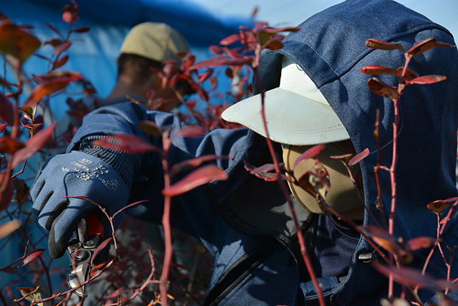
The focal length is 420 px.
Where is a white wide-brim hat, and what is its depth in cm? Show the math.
Pixel: (290, 111)
Edges: (227, 108), (341, 122)
Size in pixels = sqrt((341 - 227)^2 + (122 - 108)^2) = 115 px
True size ≈ 16.3 cm
Depth = focal length * true size / size in pixels = 420 * 16.3 / 115 = 59.5 cm
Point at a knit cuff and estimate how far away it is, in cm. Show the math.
Pixel: (113, 158)
Edges: (82, 140), (137, 173)
Size in pixels = sqrt((137 - 82)^2 + (173 - 140)^2) = 64 px
True size ≈ 9.7 cm
Depth = focal length * true size / size in pixels = 420 * 9.7 / 64 = 63.7 cm
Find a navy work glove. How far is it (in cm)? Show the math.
Pixel: (75, 184)
Edges: (39, 223), (112, 168)
Size in pixels = sqrt((112 - 39)^2 + (223 - 168)^2) = 91 px
True size ≈ 12.0 cm
Depth = focal length * true size / size in pixels = 420 * 12.0 / 91 = 55.4 cm
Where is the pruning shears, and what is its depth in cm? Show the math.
Pixel: (83, 253)
Edges: (73, 292), (95, 214)
Size in pixels = sqrt((95 - 73)^2 + (292 - 214)^2) = 81 px
True size ≈ 10.1 cm
Depth = focal length * true size / size in pixels = 420 * 10.1 / 81 = 52.4 cm
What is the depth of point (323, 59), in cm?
58.5
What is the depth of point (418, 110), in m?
0.58
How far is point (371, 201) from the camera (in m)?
0.58
